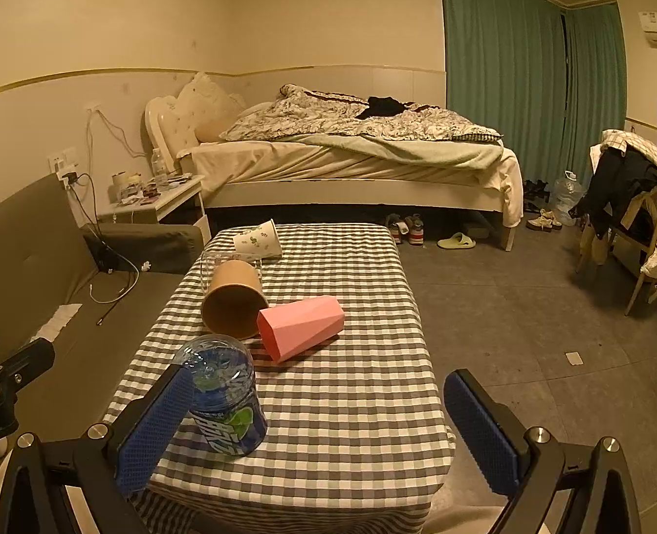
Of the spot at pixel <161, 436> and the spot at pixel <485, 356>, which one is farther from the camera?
spot at pixel <485, 356>
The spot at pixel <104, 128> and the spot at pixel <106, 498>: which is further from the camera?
spot at pixel <104, 128>
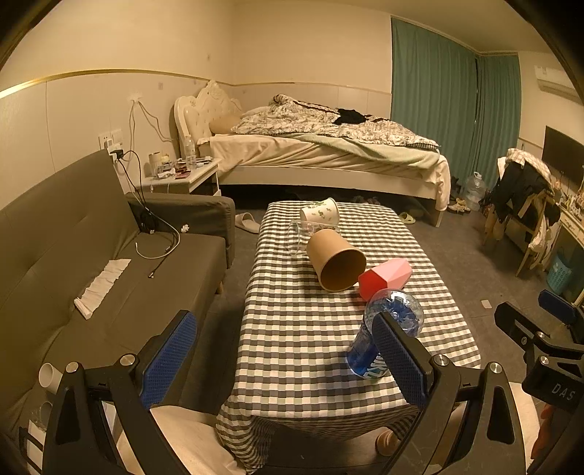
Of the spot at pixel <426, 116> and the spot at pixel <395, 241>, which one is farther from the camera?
spot at pixel <426, 116>
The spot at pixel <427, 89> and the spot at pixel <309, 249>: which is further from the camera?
spot at pixel <427, 89>
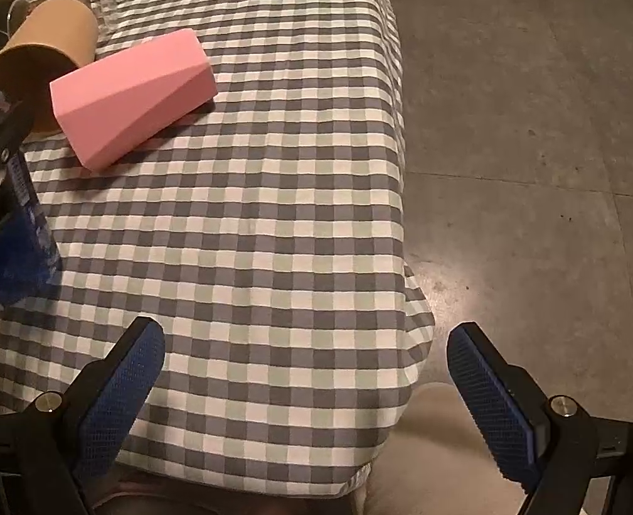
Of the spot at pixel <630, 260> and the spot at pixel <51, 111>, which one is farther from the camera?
spot at pixel <630, 260>
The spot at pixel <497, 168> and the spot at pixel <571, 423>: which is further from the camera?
spot at pixel <497, 168>
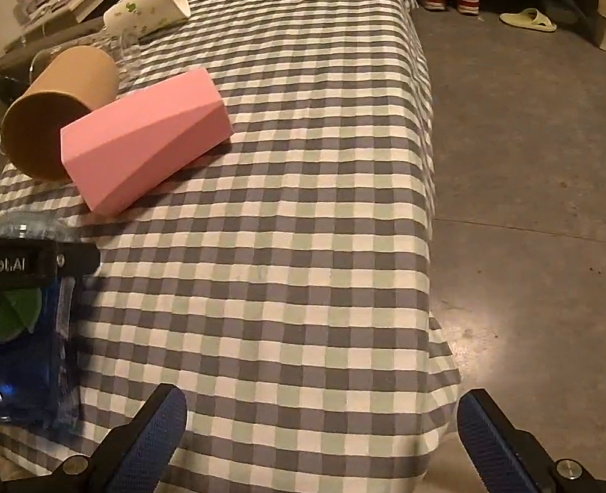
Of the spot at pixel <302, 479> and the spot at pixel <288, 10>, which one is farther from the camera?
spot at pixel <288, 10>
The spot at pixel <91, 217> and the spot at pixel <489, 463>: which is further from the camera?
spot at pixel <91, 217>
